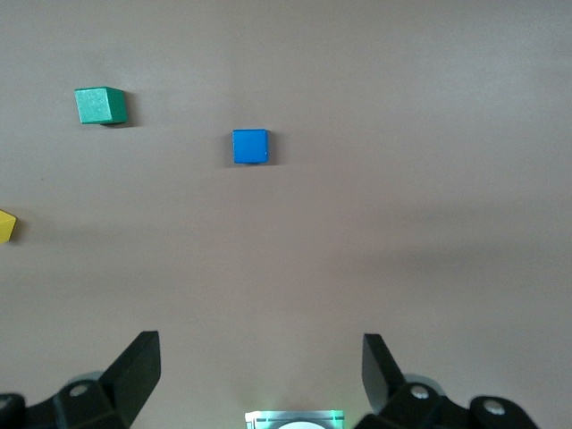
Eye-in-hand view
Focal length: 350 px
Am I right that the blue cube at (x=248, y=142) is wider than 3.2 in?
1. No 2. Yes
1
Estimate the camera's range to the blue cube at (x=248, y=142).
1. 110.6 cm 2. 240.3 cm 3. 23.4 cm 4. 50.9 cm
4
